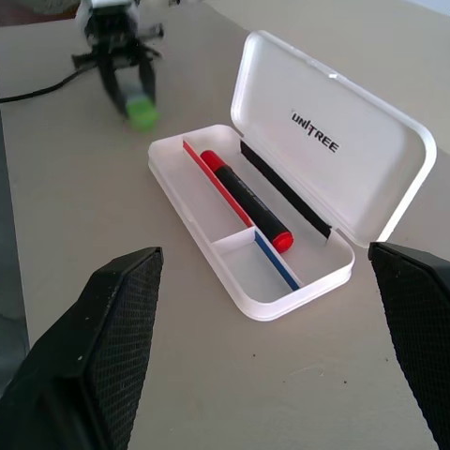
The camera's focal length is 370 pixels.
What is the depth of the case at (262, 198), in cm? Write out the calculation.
Real span ~ 14.7 cm
Edge pixels: (207, 260), (361, 88)
Span in the image = sqrt((361 - 207)**2 + (260 - 88)**2) = 231 px
Distance = focal length * real span / span in the image = 370 * 14.7 / 231 = 23.5 cm
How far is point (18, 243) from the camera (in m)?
0.274
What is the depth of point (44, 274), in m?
0.255
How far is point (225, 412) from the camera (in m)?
0.193
